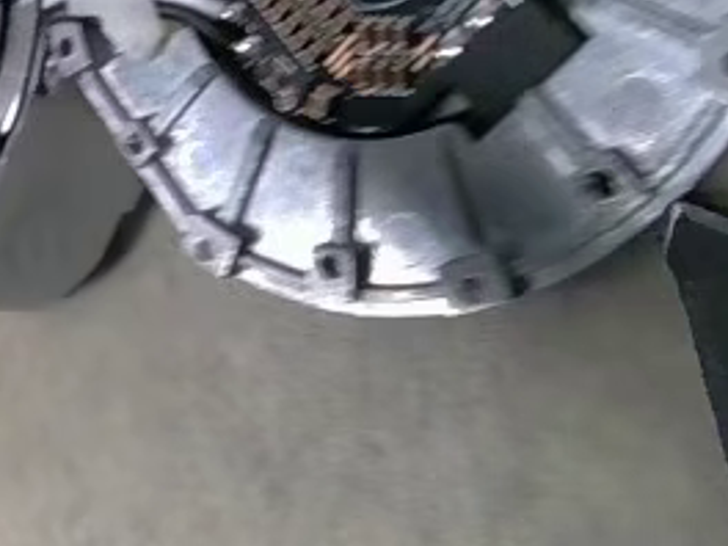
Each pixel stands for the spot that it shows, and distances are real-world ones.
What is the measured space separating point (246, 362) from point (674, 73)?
0.072 meters

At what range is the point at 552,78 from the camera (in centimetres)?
10.9

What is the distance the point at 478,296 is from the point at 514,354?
0.50 inches

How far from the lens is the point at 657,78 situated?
10.4 centimetres

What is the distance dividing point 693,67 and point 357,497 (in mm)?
64

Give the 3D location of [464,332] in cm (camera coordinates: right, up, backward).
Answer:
(1.1, -0.6, -12.6)

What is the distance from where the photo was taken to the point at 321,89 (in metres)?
0.122

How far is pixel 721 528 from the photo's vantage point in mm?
107

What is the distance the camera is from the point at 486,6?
0.111 metres

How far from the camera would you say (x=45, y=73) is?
0.142 m

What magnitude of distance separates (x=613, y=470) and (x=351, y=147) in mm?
41

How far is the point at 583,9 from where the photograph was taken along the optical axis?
10.7 centimetres

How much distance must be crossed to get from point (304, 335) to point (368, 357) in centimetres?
1.1

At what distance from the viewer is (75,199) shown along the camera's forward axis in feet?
0.523

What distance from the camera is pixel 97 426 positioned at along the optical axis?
174mm

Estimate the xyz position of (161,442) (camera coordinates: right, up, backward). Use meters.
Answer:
(-0.030, -0.025, -0.163)

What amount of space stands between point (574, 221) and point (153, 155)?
1.99 inches

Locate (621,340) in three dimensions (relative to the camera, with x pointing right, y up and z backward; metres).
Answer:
(0.024, -0.006, -0.113)
